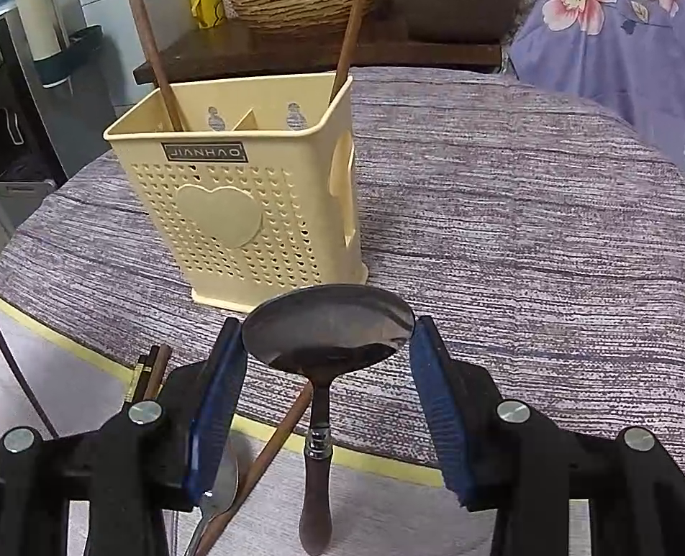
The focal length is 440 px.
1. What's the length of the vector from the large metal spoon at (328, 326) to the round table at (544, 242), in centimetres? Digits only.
27.2
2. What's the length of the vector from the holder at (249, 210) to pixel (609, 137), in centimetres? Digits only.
39.4
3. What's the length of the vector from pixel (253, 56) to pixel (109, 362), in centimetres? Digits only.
68.2
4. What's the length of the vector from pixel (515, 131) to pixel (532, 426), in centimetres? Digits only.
43.7
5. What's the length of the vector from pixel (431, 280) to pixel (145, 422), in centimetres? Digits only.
27.0
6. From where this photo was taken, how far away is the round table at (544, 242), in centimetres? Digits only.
32.7
